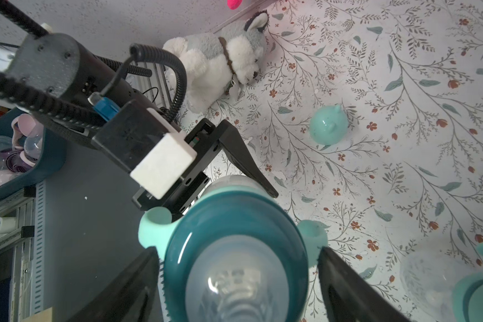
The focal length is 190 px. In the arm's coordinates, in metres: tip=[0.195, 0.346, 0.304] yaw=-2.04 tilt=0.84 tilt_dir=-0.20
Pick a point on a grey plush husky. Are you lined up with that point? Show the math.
Grey plush husky: at (219, 58)
Going straight down, the gripper lands at: (281, 232)
Offset right in the picture ≈ -0.100 m
Offset up in the picture ≈ 0.317 m
Picture right, in the arm's axes = (cos(yaw), sin(yaw)) = (cos(-2.04), sin(-2.04)) = (-0.452, -0.892)
Picture up, in the arm's axes = (-sin(yaw), cos(yaw)) = (0.892, -0.452)
Move = offset right * picture right + offset up * picture up = -0.100 * (-0.452, -0.892) + 0.317 * (0.892, -0.452) = (0.328, -0.054) m
Target = tip + move = (0.195, 0.346) + (0.328, -0.054) = (0.523, 0.292) m
Length of the move = sqrt(0.328^2 + (-0.054)^2) = 0.332 m
Lined up (within 0.02 m)? 0.332 >= 0.02, so no
